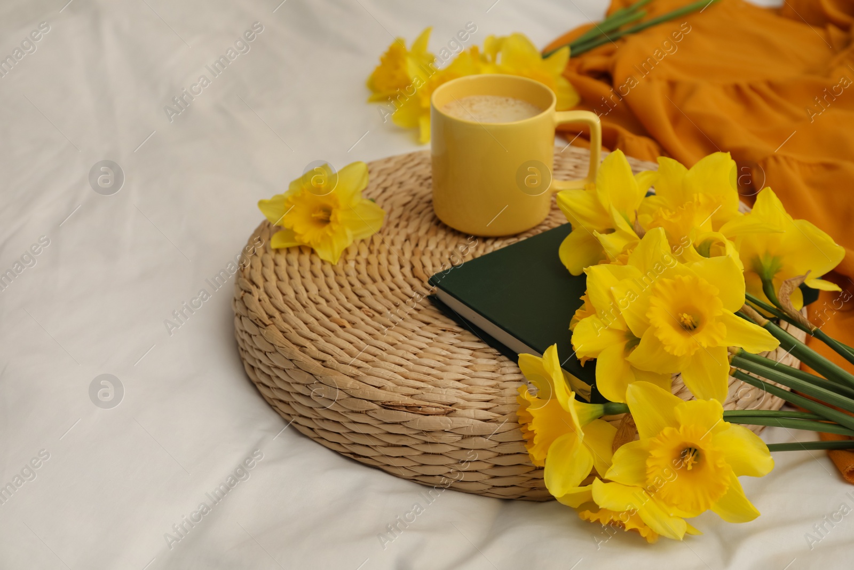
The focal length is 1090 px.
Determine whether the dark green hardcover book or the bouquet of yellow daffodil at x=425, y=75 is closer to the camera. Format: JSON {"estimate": "dark green hardcover book"}
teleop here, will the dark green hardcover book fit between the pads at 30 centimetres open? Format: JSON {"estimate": true}
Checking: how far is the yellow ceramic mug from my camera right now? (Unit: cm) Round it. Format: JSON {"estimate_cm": 76}
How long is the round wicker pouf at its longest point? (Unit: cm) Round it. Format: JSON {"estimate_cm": 36}
